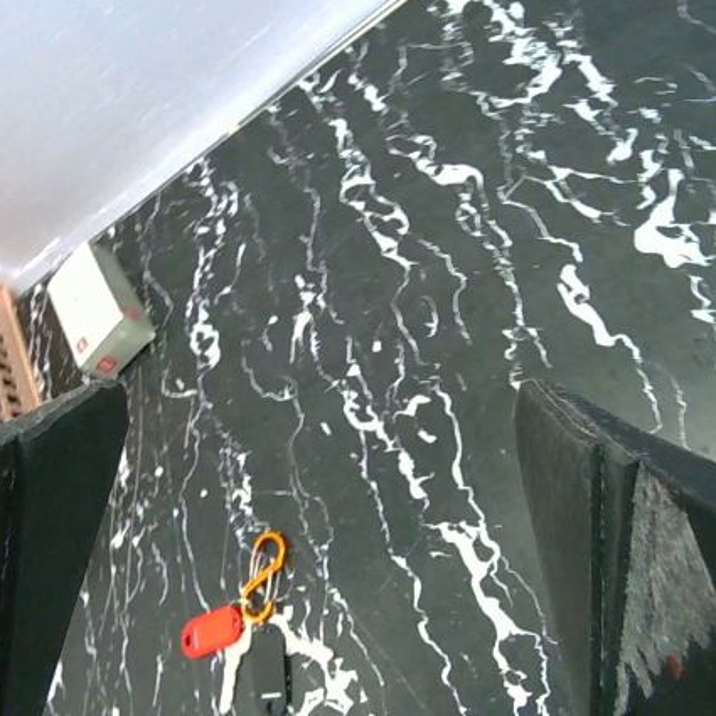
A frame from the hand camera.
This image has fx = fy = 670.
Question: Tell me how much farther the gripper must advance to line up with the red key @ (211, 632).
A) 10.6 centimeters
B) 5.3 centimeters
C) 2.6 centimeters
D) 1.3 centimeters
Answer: C

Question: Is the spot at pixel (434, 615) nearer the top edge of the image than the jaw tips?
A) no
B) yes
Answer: A

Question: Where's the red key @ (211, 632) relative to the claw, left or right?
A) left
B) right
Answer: A

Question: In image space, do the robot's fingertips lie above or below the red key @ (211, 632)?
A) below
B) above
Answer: B

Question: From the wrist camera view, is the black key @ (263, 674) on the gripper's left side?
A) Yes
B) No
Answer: A

